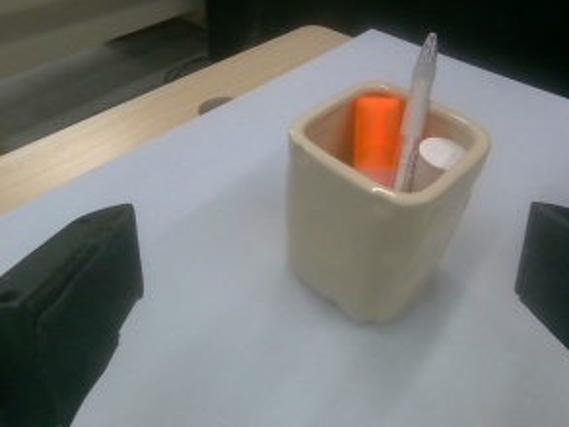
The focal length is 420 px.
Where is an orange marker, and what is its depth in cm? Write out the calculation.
Position in the image: (377, 109)
Edge pixels: (354, 141), (397, 141)
Span in pixels = 397 - 354 = 43 px
True span ≈ 2.4 cm
Depth = focal length · true span / span in pixels = 420 · 2.4 / 43 = 23.4 cm
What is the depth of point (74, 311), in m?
0.067
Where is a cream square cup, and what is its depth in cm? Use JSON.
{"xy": [371, 231], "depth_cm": 19.0}
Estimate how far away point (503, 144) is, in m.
0.385
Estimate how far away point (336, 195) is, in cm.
19.3
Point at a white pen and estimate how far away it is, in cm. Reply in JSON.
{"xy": [414, 117], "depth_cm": 22.1}
